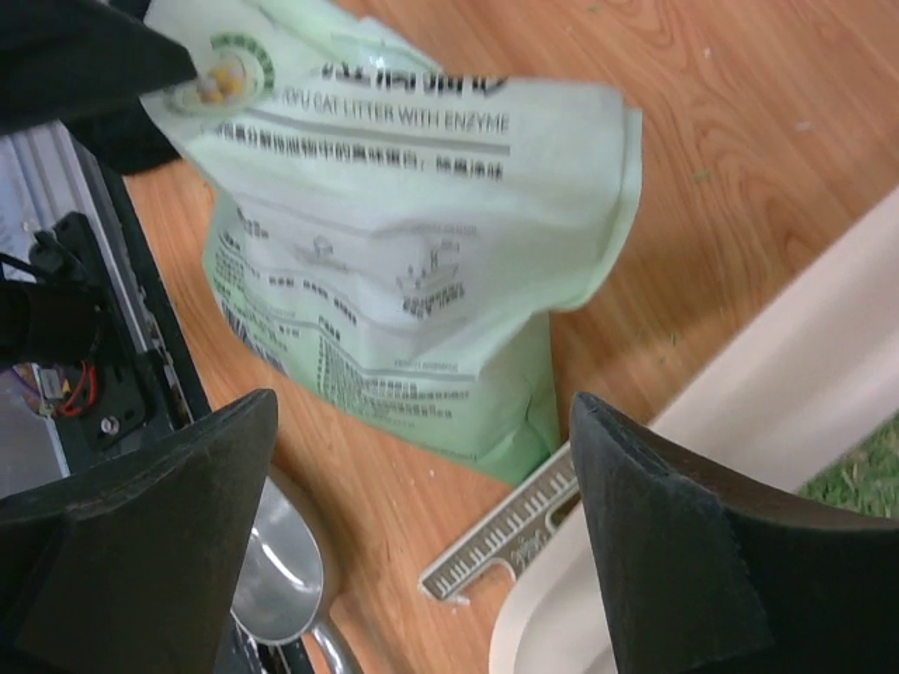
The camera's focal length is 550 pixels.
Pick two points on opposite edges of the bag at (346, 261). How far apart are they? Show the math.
Actual size ≈ 15.7 cm
Endpoints: (308, 387), (411, 47)
Apparent size = √((411 − 308)² + (387 − 47)²) = 355 px
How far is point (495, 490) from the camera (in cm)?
32.2
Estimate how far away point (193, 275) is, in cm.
42.2
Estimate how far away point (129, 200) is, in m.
0.457
